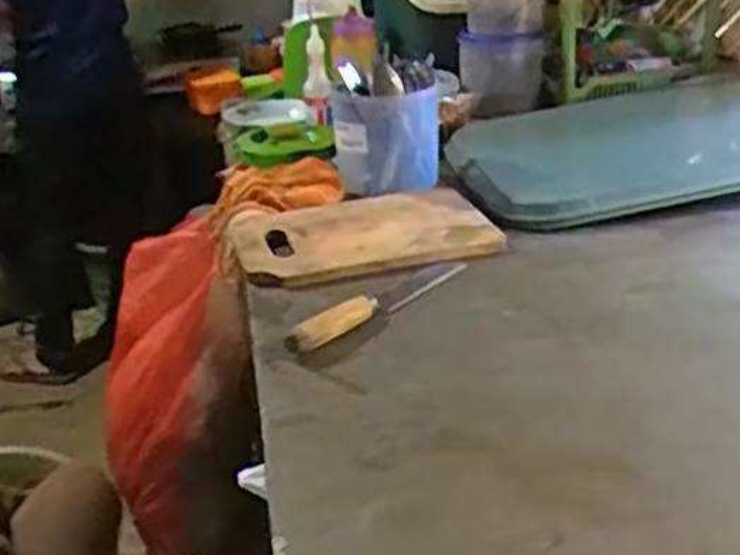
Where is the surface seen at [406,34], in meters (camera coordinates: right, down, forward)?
(0.063, -0.424, 1.599)

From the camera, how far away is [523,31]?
1558 millimetres

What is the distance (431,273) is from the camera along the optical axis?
1.021 metres

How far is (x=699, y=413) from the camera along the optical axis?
769 mm

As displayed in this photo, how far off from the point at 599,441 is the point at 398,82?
0.579m

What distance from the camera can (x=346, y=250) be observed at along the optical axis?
1.059 meters

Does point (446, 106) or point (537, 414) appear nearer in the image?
point (537, 414)

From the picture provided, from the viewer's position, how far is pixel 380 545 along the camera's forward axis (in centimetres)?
62.3

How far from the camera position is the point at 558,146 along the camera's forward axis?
4.504ft

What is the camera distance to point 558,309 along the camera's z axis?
0.945m

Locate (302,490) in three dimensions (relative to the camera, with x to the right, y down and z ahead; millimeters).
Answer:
(-49, 156, 683)

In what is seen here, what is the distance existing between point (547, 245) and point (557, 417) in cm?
34.1

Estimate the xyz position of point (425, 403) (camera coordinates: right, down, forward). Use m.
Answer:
(0.047, 0.105, 0.776)

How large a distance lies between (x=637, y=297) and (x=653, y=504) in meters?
0.343

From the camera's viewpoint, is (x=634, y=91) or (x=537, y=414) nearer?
(x=537, y=414)

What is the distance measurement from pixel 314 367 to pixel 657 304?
1.223 feet

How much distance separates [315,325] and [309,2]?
93.4cm

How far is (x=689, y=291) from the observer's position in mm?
967

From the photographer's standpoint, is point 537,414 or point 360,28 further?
point 360,28

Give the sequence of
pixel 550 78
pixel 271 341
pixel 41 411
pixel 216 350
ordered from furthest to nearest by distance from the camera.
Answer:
pixel 41 411
pixel 216 350
pixel 550 78
pixel 271 341

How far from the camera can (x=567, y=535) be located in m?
0.625

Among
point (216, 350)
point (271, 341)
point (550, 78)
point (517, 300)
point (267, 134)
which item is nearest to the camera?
point (271, 341)

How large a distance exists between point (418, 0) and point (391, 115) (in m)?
0.471
